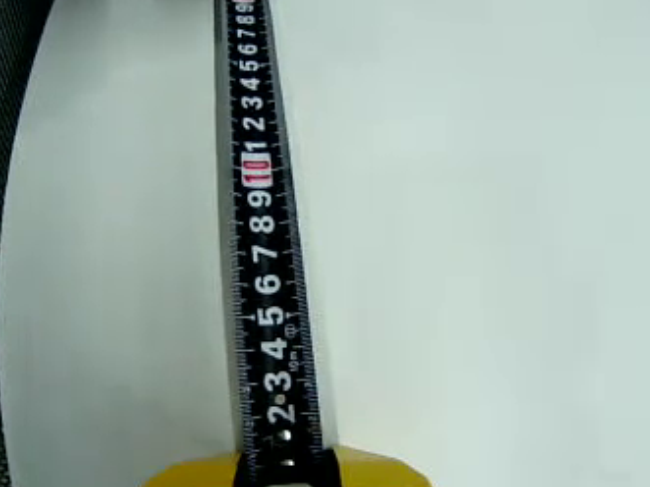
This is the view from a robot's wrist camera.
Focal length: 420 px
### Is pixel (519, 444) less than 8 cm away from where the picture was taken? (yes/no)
no

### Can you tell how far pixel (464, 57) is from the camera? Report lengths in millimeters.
175 mm

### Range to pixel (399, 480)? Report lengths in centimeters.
8.6 cm

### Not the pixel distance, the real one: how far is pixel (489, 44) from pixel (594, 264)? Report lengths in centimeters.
11.4 cm

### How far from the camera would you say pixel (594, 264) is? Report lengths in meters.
0.149 m

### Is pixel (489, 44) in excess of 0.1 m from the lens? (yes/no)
yes

